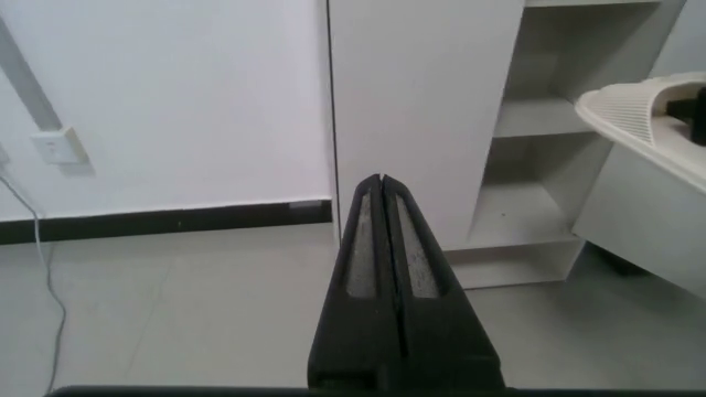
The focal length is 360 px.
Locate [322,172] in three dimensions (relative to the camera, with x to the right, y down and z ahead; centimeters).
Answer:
(-5.9, -5.9, 75.9)

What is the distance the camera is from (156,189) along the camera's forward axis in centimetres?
74.0

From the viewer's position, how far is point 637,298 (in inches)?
27.35

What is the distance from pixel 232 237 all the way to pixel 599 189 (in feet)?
2.266

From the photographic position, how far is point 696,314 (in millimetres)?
668

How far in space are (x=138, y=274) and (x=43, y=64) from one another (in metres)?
0.401

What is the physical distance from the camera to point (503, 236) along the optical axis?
637 millimetres

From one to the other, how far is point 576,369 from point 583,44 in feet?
1.748

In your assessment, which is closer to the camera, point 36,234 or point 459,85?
point 459,85

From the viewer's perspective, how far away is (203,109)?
2.162 ft

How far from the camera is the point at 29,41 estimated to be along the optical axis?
57.3 cm

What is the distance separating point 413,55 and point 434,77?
0.126 ft

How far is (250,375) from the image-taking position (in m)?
0.576

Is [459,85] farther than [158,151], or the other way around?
[158,151]

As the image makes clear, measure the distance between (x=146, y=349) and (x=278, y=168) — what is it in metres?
0.401

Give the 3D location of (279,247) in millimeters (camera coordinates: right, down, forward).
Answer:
(-151, 100, 768)

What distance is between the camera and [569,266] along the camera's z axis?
69.3cm

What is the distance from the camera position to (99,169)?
0.702 m

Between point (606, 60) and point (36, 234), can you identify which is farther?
point (36, 234)

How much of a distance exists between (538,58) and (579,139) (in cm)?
16.9

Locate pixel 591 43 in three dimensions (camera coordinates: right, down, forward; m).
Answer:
(0.378, -0.246, 0.559)
